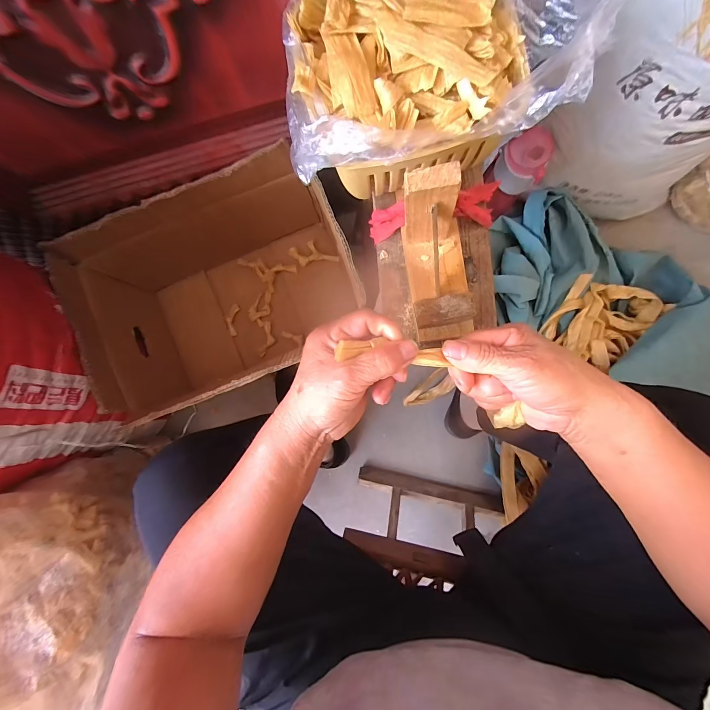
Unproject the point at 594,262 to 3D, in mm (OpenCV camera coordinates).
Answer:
(443, -170, 598)

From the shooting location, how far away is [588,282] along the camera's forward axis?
61.1cm

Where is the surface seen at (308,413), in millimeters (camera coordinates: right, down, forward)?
(-35, 44, 242)

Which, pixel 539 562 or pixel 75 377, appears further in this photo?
pixel 75 377

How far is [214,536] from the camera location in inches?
9.61

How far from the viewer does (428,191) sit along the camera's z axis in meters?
0.253

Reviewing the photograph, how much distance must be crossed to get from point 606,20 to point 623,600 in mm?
447

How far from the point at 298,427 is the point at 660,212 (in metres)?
0.882

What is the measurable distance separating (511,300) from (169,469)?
2.020ft

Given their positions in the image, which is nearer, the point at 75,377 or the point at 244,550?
the point at 244,550

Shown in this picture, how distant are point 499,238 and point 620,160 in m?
0.209

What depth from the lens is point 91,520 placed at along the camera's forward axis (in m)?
0.442

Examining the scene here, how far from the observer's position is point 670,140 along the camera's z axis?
0.439m

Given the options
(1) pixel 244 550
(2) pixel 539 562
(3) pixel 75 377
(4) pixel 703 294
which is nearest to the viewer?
(1) pixel 244 550

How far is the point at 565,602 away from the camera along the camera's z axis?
0.304m

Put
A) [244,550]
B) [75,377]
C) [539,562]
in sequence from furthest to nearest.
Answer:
[75,377] → [539,562] → [244,550]

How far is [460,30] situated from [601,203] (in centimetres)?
52.9

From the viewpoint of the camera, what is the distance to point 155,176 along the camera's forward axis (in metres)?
0.594

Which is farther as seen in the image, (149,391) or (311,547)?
(149,391)

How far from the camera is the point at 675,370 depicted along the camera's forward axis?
0.557 meters

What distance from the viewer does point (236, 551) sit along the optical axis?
0.788 feet

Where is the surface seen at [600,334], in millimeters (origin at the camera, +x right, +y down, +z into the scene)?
(465, -38, 612)

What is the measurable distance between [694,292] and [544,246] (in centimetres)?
26.6
